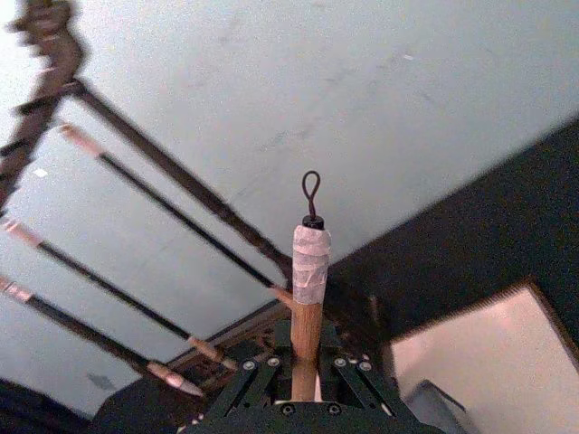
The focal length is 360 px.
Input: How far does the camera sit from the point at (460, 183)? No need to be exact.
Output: About 40 cm
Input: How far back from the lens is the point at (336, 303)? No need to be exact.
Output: About 30 cm
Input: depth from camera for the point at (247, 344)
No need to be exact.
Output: About 36 cm
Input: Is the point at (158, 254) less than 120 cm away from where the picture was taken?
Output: Yes
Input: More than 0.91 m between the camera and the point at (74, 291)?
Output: No
